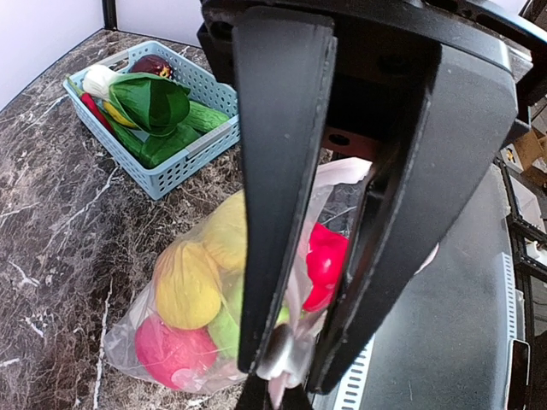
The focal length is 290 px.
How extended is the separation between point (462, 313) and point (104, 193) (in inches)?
25.08

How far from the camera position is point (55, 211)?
0.37 meters

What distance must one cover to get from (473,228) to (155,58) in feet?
2.44

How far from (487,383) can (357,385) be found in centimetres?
28.8

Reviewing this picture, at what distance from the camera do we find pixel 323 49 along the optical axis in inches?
1.79

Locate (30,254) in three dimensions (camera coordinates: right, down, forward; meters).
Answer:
(-0.343, 0.071, 0.326)

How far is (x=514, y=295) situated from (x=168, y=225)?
71.4cm

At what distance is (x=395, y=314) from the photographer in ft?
1.31

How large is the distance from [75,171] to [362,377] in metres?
0.54

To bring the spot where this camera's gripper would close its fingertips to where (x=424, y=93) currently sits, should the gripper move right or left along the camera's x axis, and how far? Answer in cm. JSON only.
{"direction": "right", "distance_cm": 2.6}

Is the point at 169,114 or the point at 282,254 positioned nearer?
the point at 282,254

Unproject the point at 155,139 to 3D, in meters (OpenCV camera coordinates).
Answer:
(-0.153, -0.092, 0.377)

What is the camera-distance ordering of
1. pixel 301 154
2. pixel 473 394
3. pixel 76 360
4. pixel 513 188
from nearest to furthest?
1. pixel 301 154
2. pixel 76 360
3. pixel 473 394
4. pixel 513 188

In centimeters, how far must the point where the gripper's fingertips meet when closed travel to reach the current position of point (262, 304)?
4.4

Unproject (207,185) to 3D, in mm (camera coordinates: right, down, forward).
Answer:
(-91, -32, 449)

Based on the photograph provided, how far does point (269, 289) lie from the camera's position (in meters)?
0.06

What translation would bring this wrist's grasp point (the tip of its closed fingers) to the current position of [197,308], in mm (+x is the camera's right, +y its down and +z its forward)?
(-50, 17, 99)

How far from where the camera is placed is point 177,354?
0.668 feet

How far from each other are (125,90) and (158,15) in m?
0.49

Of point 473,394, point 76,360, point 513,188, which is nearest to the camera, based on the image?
point 76,360

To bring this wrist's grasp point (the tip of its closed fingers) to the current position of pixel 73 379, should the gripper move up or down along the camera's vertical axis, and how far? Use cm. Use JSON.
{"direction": "down", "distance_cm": 16.2}

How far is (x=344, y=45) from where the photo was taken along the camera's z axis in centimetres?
5.1

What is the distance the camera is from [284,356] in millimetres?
73

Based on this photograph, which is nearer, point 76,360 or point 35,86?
point 76,360

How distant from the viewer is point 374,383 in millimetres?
338

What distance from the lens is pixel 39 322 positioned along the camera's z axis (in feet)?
0.94

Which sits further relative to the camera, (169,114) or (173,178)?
(173,178)
